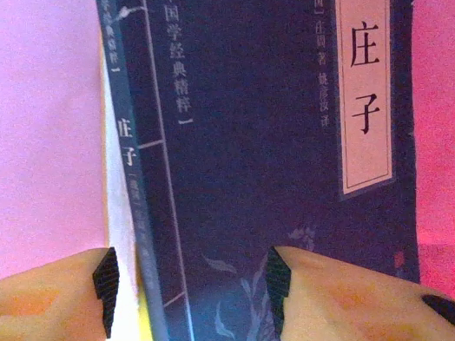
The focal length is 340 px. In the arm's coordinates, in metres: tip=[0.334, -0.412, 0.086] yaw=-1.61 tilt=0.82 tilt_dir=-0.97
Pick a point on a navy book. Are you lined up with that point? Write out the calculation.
Navy book: at (253, 103)
Spot straight below the gripper: (177, 255)
Offset right in the picture: about 0.028 m
Offset up in the picture: about 0.046 m
Picture right, in the arm's axes = (cos(yaw), sin(yaw)) = (cos(-1.61), sin(-1.61)) = (-0.039, -0.999)
Picture up, in the arm's axes = (-sin(yaw), cos(yaw)) = (0.999, -0.039)
Move = offset right * picture right + offset up * picture up = 0.028 * (-0.039, -0.999) + 0.046 * (0.999, -0.039) = (0.045, -0.030) m
Goal = tip + move = (0.334, -0.412) + (0.045, -0.030) = (0.379, -0.442) m
Length of the move = sqrt(0.045^2 + (-0.030)^2) = 0.054 m
Lined up (within 0.02 m)? 0.054 >= 0.02, so no
